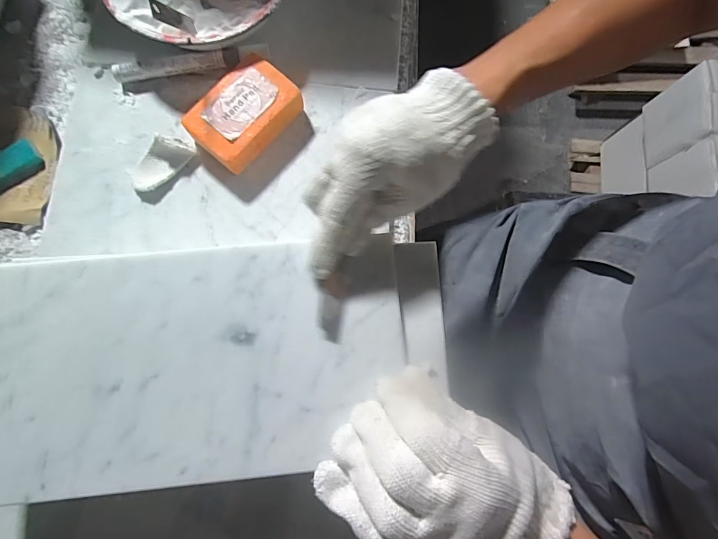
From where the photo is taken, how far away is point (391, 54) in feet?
1.289

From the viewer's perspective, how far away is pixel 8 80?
1.253ft

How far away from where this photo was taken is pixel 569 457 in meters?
0.327

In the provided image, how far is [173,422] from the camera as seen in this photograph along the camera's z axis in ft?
0.812

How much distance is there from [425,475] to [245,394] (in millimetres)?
123

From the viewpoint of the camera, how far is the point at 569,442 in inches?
12.58

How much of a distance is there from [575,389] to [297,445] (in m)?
0.216

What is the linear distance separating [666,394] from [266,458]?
0.233 m

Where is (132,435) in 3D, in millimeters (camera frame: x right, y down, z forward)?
(-144, 106, 245)

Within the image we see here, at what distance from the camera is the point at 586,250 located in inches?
12.65

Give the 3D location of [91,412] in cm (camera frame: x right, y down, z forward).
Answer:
(-17.2, 9.1, 24.7)

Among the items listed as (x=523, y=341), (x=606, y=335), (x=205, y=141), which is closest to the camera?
(x=606, y=335)

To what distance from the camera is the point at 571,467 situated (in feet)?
1.082

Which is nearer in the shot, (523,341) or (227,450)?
(227,450)

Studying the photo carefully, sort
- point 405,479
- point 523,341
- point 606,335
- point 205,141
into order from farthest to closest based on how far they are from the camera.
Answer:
point 523,341 → point 205,141 → point 606,335 → point 405,479

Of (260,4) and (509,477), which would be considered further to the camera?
(260,4)

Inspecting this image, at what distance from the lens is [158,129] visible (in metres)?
0.364

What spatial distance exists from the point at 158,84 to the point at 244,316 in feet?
0.860

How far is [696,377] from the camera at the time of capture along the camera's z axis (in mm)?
185

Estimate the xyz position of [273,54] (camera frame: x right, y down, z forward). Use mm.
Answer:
(-82, -206, 369)

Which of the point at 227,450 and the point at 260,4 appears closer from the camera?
the point at 227,450

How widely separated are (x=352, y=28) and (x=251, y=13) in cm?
10.2

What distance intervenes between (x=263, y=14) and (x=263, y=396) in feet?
1.025
